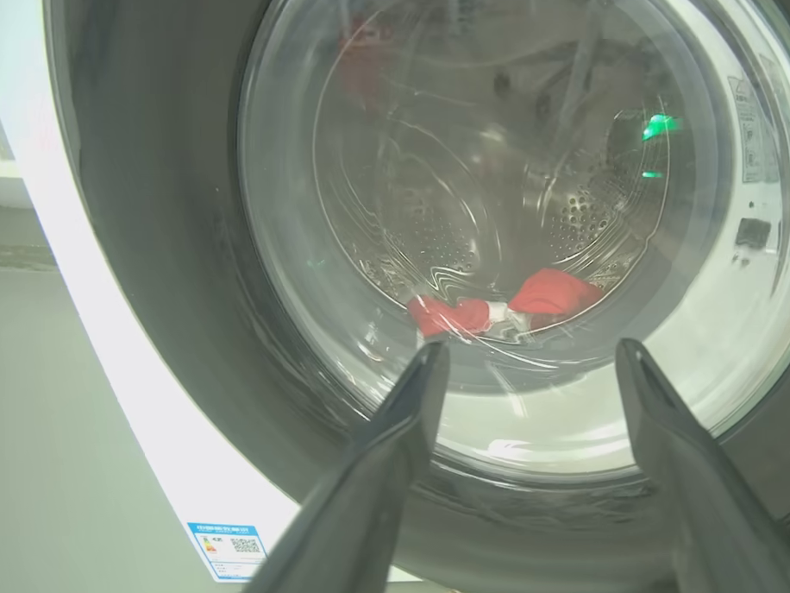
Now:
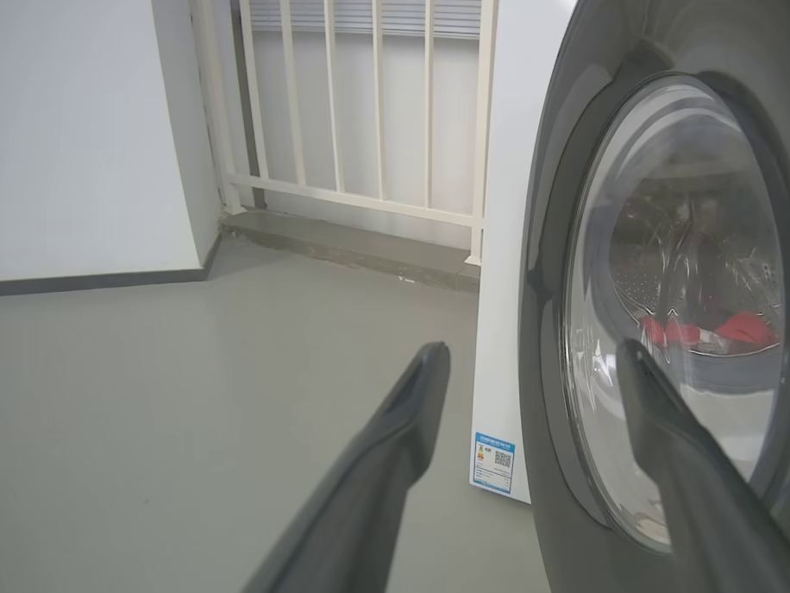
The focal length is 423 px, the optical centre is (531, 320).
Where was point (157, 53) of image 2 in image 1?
out of view
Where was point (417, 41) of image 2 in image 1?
out of view
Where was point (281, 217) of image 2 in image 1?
out of view
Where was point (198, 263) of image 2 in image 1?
out of view
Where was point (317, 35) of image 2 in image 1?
out of view
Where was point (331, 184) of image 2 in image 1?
out of view
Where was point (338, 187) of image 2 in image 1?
out of view
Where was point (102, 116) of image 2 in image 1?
out of view
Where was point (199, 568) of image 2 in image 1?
out of view
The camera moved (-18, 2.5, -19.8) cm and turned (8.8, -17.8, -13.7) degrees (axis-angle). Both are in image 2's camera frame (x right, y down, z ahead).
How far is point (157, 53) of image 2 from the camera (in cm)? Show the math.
In image 1: out of view, so can't triangulate
Estimated depth ≈ 110.4 cm
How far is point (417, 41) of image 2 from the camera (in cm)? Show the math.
In image 1: out of view, so can't triangulate
Estimated depth ≈ 124.3 cm
